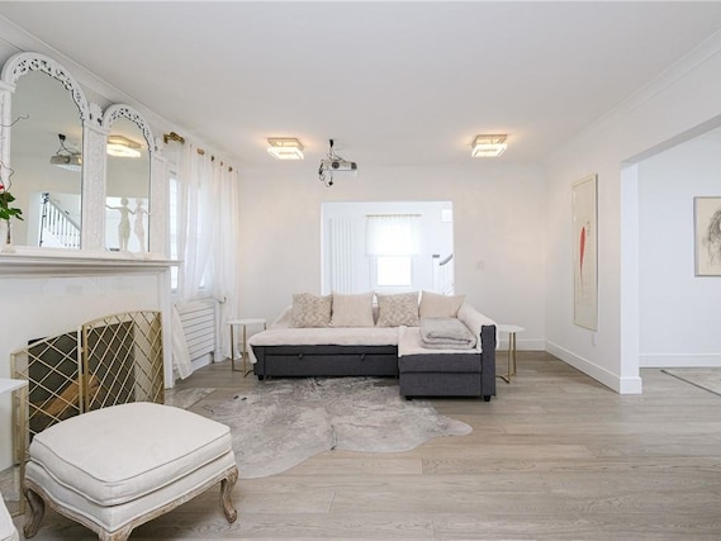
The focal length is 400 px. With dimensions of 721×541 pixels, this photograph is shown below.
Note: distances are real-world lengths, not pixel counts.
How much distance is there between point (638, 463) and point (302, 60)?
11.0ft

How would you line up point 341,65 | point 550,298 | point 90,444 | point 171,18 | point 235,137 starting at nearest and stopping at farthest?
1. point 90,444
2. point 171,18
3. point 341,65
4. point 235,137
5. point 550,298

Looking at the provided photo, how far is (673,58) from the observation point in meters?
2.67

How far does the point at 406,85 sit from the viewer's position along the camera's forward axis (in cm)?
309

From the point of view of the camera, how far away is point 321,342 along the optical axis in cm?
427

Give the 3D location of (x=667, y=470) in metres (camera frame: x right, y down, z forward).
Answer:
(1.79, 1.17, 2.25)

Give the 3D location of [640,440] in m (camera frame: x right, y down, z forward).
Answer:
(1.92, 1.16, 2.65)

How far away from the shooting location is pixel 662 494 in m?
2.02

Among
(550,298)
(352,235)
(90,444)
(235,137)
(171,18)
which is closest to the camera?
(90,444)

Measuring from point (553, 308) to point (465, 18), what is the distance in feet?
13.3

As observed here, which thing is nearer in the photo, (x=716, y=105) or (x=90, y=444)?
(x=90, y=444)

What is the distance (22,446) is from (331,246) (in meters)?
6.05

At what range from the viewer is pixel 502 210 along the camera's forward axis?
5.53 meters

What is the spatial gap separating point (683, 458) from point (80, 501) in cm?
321

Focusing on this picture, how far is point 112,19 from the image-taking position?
2349mm

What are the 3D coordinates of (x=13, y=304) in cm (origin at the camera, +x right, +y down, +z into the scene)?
(-202, 20, 240)

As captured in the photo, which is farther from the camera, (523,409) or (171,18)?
(523,409)

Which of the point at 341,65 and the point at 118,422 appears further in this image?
the point at 341,65

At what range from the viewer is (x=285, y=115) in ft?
12.3

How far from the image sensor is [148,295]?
3675 mm

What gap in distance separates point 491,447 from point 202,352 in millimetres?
3511

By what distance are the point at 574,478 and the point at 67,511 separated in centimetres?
246

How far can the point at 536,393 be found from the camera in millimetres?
3670
